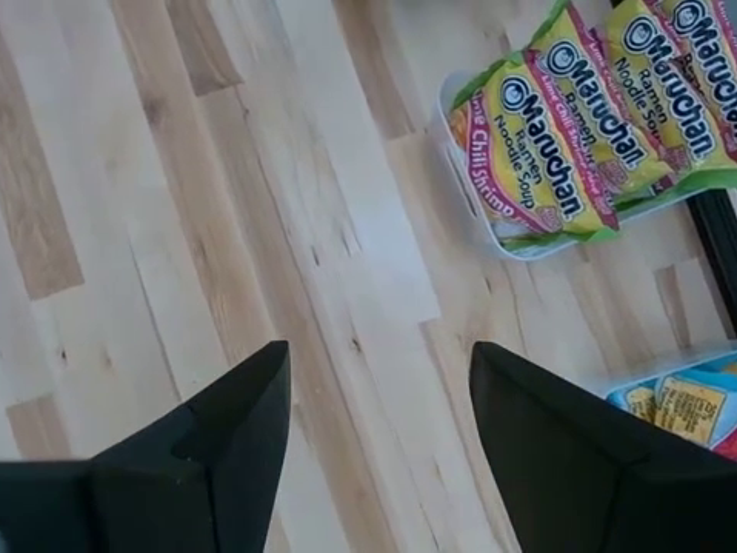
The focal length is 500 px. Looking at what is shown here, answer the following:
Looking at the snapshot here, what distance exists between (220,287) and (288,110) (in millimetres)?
155

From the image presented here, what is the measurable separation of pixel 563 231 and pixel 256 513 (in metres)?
0.290

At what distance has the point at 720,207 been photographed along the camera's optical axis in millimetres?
419

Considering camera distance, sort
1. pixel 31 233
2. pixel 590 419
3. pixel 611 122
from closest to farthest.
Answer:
pixel 590 419, pixel 611 122, pixel 31 233

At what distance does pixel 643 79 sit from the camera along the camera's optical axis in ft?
1.097

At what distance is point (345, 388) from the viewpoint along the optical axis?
0.396 m

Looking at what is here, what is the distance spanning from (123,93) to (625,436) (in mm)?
435

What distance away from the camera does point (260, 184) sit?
15.71 inches

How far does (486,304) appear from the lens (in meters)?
0.411

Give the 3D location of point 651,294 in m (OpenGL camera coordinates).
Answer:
(0.234, -0.015, -0.424)

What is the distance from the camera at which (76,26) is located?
39.1cm

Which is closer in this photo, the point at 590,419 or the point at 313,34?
the point at 590,419

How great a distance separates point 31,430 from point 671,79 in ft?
1.703

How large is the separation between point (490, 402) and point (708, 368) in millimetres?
356

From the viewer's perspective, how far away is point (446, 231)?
0.411 m

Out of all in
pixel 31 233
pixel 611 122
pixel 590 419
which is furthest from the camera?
pixel 31 233

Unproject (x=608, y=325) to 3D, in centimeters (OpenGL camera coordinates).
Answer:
(19.7, -4.1, -41.9)

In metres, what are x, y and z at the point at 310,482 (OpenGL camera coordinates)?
(-0.047, -0.163, -0.389)

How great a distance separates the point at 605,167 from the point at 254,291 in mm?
267

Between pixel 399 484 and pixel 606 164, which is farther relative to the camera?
pixel 399 484

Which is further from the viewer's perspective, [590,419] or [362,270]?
[362,270]

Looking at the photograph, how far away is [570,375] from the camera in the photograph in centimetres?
41.4

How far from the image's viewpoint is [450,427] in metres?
0.403
